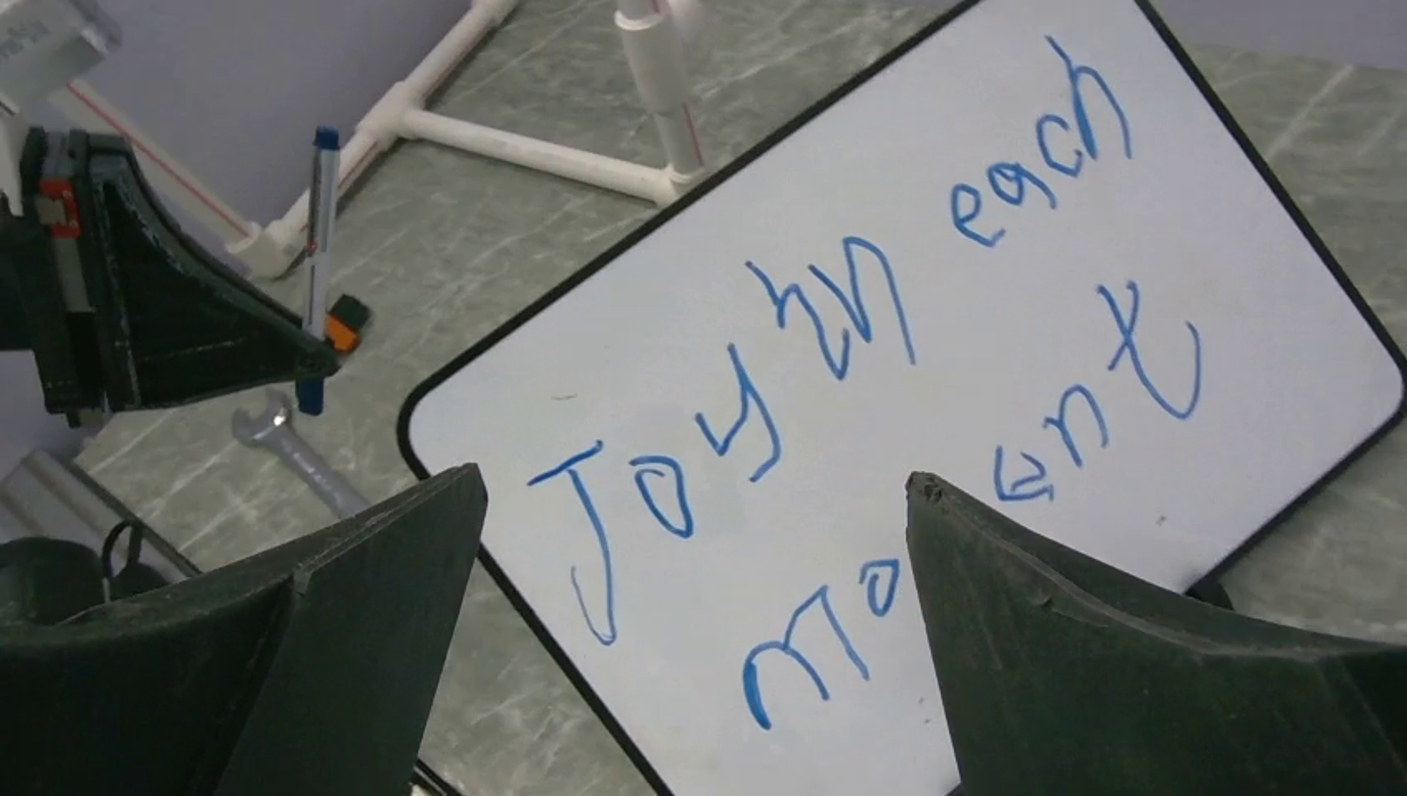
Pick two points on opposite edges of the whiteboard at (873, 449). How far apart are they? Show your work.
True span ≈ 41.5 cm
Edges: (569, 671), (1263, 166)
Span in the image = √((1263 - 569)² + (671 - 166)²) = 858 px
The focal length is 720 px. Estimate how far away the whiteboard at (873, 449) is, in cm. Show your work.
Distance from the camera = focal length · true span / span in the image = 720 · 41.5 / 858 = 34.8 cm
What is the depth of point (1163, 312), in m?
0.348
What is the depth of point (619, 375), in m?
0.324
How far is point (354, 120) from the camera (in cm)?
74.4
